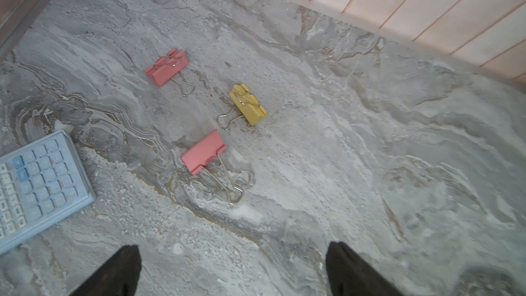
Q1. how far left or right do the fingers have to go to be in line with the calculator
Answer in a sentence.
A1. I need to move sideways to line up with the calculator, and the move is 20.2 centimetres left.

Q2. Looking at the image, is the yellow clip situated on the gripper's left or right? Tell me briefly.
A2. Measured against the claw, the yellow clip lies right.

Q3. How far does the TCP still need to travel forward to reach the level of the yellow clip? Answer in a sentence.
A3. Along the tool axis, the yellow clip sits beyond the tool tip by 19.2 centimetres.

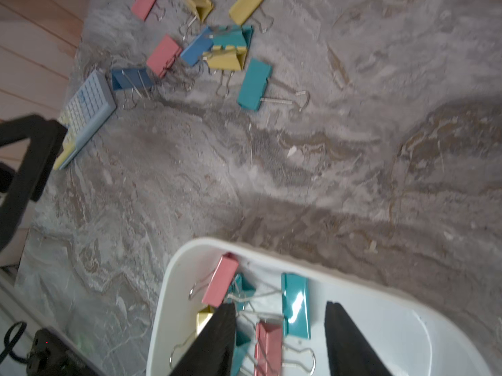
Q4. how far left or right do the fingers have to go to be in line with the blue clip at (293, 283)
Answer in a sentence.
A4. I need to move sideways to line up with the blue clip at (293, 283), and the move is 0.9 centimetres right.

Q5. Looking at the image, is the yellow clip at (248, 2) situated on the gripper's left or right? Answer in a sentence.
A5. Measured against the claw, the yellow clip at (248, 2) lies left.

Q6. How far does the TCP still need to travel forward to reach the level of the blue clip at (293, 283)? Answer in a sentence.
A6. Along the tool axis, the blue clip at (293, 283) sits beyond the tool tip by 8.7 centimetres.

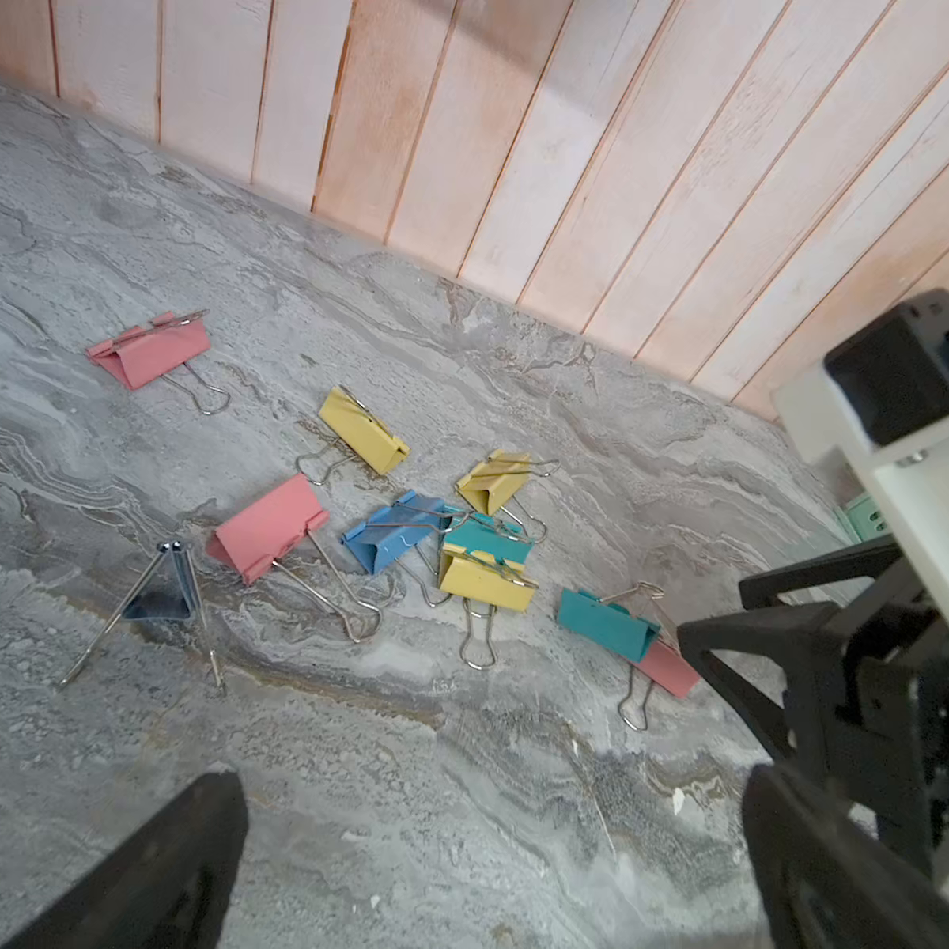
Q7. how far left or right do the fingers have to go to be in line with the pink clip at (272, 525)
Answer in a sentence.
A7. I need to move sideways to line up with the pink clip at (272, 525), and the move is 10.0 centimetres left.

Q8. Looking at the image, is the yellow clip at (351, 420) situated on the gripper's left or right? Answer in a sentence.
A8. Measured against the claw, the yellow clip at (351, 420) lies left.

Q9. How far does the TCP still need to travel forward to reach the level of the pink clip at (272, 525)? Answer in a sentence.
A9. Along the tool axis, the pink clip at (272, 525) sits beyond the tool tip by 14.4 centimetres.

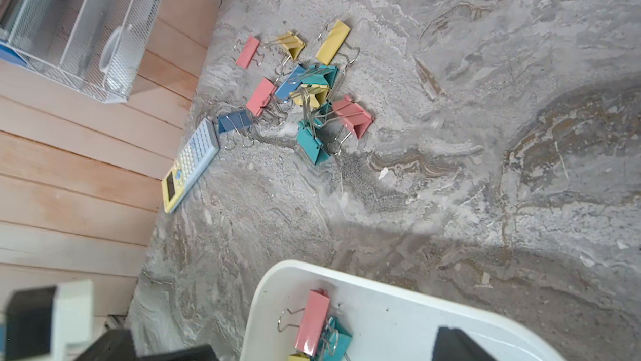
Q10. how far left or right do the fingers have to go to be in line with the pink binder clip at (354, 117)
Answer in a sentence.
A10. I need to move sideways to line up with the pink binder clip at (354, 117), and the move is 7.1 centimetres right.

Q11. How far does the TCP still need to travel forward to reach the level of the pink binder clip at (354, 117)? Answer in a sentence.
A11. Along the tool axis, the pink binder clip at (354, 117) sits beyond the tool tip by 28.6 centimetres.

